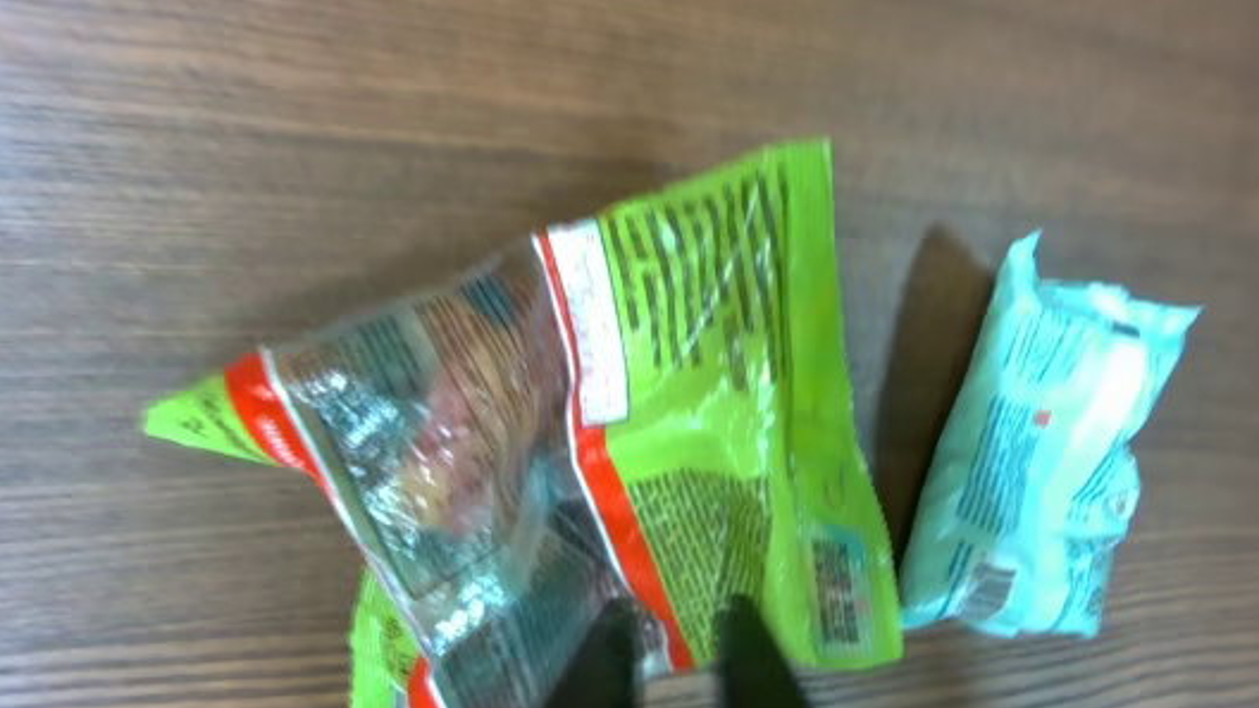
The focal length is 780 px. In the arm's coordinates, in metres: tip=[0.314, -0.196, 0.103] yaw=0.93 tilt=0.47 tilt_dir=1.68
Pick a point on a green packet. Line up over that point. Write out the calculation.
Green packet: at (578, 408)
Going straight down, the gripper lands at: (551, 464)
Gap right in the image: about 0.007 m
Gap up in the image: about 0.012 m
Image right, in the arm's axes = (cos(yaw), sin(yaw)) = (cos(0.93), sin(0.93)) = (0.598, 0.802)
Image up, in the arm's axes = (-sin(yaw), cos(yaw)) = (-0.802, 0.598)
Move = gap right * image right + gap up * image up = 0.007 * (0.598, 0.802) + 0.012 * (-0.802, 0.598) = (-0.005, 0.013) m
Goal = tip + move = (0.314, -0.196) + (-0.005, 0.013) = (0.309, -0.183) m
Length of the move = sqrt((-0.005)^2 + 0.013^2) = 0.014 m
Lined up before moving (within 0.02 m)? 0.014 < 0.02, so yes
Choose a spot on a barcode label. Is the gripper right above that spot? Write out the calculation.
Barcode label: at (993, 578)
Going straight down, the gripper lands at: (551, 464)
Gap right in the image: about 0.131 m
Gap up in the image: about -0.047 m
Image right, in the arm's axes = (cos(yaw), sin(yaw)) = (cos(0.93), sin(0.93)) = (0.598, 0.802)
Image up, in the arm's axes = (-sin(yaw), cos(yaw)) = (-0.802, 0.598)
Move = gap right * image right + gap up * image up = 0.131 * (0.598, 0.802) + (-0.047) * (-0.802, 0.598) = (0.116, 0.077) m
Goal = tip + move = (0.314, -0.196) + (0.116, 0.077) = (0.430, -0.119) m
Length of the move = sqrt(0.116^2 + 0.077^2) = 0.139 m
Lined up (within 0.02 m)? 0.139 >= 0.02, so no
